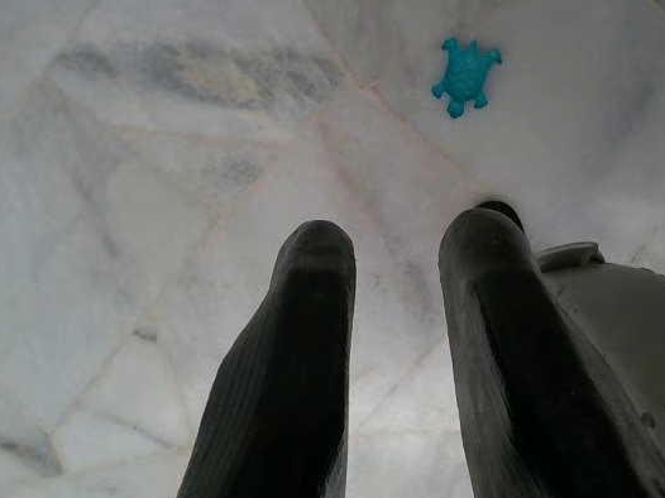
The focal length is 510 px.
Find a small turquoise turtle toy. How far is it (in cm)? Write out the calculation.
Pixel: (464, 75)
Edges: (450, 115), (476, 43)
Size in pixels = √((476 - 450)² + (115 - 43)²) = 77 px
Real size ≈ 9.0 cm
Distance from the camera = focal length × real size / size in pixels = 510 × 9.0 / 77 = 59.6 cm
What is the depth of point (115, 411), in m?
0.693
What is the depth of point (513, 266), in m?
0.075
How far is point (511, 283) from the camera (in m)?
0.071
